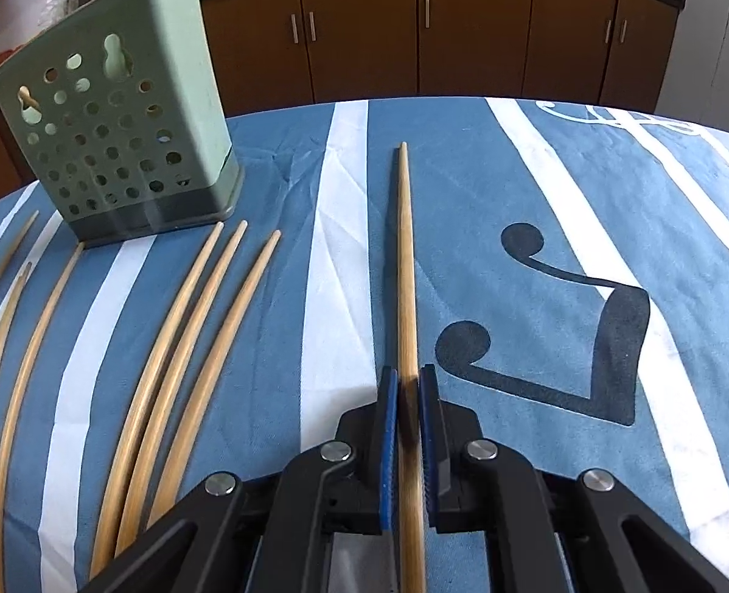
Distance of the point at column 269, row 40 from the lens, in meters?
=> 0.998
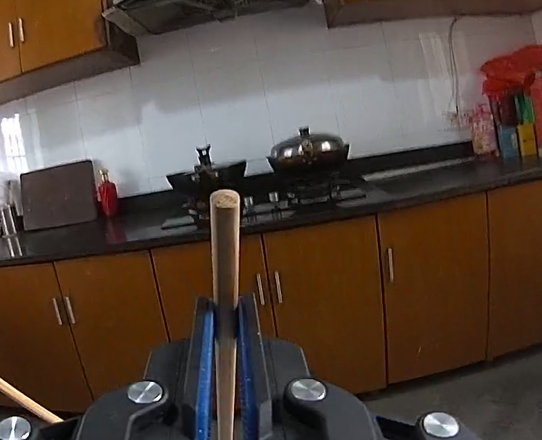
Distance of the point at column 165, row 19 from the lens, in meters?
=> 1.589
